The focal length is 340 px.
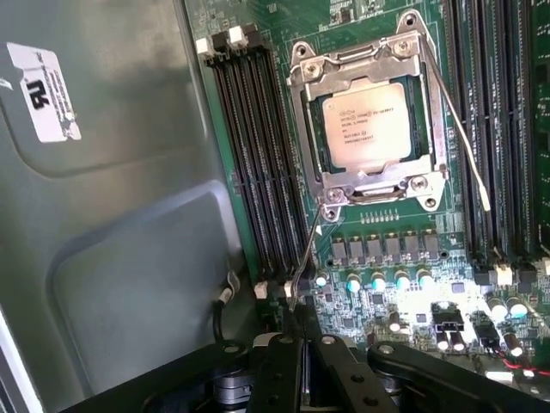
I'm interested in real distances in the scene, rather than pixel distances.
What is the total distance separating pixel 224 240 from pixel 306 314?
101 mm

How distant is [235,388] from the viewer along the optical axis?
9.5 cm

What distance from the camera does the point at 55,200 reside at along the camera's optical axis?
110 millimetres

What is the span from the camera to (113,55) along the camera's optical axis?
14.2 cm

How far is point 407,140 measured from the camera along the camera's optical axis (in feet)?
0.580

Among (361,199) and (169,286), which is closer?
(169,286)

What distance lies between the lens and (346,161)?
0.618 feet

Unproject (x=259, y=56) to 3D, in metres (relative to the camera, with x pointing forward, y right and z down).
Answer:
(0.189, -0.008, -0.087)

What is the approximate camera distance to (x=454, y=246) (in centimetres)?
19.1

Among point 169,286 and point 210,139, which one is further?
point 210,139

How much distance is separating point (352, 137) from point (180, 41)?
0.114 m

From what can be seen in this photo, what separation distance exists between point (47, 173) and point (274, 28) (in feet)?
0.459

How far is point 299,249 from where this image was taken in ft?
0.713

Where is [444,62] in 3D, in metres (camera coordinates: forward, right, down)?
(0.166, 0.084, -0.073)

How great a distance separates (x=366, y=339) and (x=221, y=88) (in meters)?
0.184

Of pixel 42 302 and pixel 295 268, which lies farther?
pixel 295 268

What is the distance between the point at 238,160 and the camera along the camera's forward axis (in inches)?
8.38
